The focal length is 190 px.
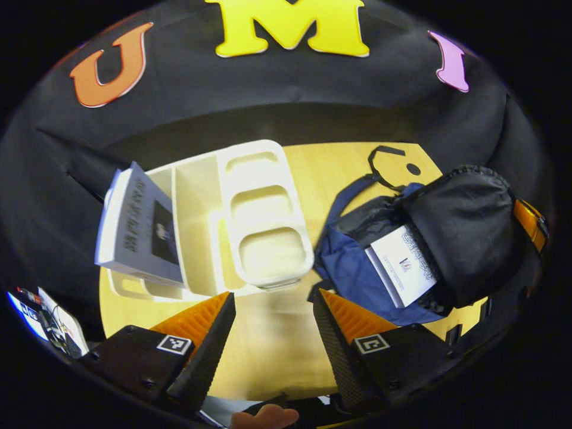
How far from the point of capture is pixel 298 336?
266mm

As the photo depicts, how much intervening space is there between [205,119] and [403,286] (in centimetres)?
58.0

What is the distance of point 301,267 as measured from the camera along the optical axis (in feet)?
0.704

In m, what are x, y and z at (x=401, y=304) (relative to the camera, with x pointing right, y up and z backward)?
(0.210, -0.181, -0.256)

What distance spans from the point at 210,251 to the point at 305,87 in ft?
1.480

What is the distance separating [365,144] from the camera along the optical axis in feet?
1.710

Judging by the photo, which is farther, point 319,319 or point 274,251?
point 274,251

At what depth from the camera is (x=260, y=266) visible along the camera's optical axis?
21.4cm

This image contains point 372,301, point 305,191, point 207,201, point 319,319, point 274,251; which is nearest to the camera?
point 319,319

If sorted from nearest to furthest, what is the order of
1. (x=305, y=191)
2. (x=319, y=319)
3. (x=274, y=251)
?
(x=319, y=319)
(x=274, y=251)
(x=305, y=191)

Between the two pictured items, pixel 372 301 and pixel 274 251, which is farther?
pixel 372 301

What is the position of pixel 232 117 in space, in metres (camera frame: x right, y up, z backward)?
(-0.126, 0.267, -0.385)

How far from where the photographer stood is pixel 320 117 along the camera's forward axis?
420 millimetres

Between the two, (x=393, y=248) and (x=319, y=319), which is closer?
(x=319, y=319)

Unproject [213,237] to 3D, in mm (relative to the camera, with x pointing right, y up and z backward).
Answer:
(-151, -54, -369)

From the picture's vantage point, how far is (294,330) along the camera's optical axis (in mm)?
273

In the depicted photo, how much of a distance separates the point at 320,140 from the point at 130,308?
2.316 ft

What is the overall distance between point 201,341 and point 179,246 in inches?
7.27

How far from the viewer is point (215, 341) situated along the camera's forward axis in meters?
0.079

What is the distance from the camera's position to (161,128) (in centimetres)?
35.6

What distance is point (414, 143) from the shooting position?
0.534m

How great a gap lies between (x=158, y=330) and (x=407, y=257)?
1.217ft

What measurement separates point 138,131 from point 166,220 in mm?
339
